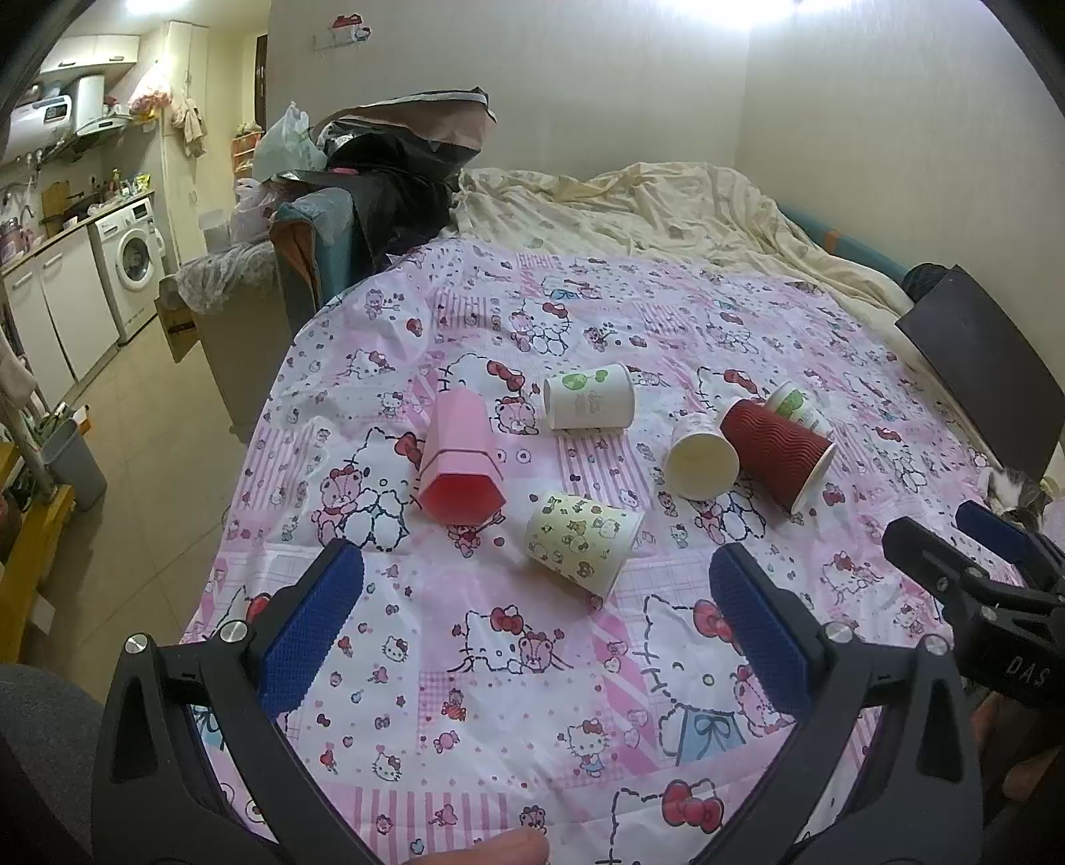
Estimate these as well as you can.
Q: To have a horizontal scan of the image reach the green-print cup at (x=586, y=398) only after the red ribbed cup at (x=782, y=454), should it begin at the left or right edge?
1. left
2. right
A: 2.
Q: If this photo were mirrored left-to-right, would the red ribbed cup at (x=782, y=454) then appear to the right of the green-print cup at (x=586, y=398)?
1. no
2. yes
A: 1.
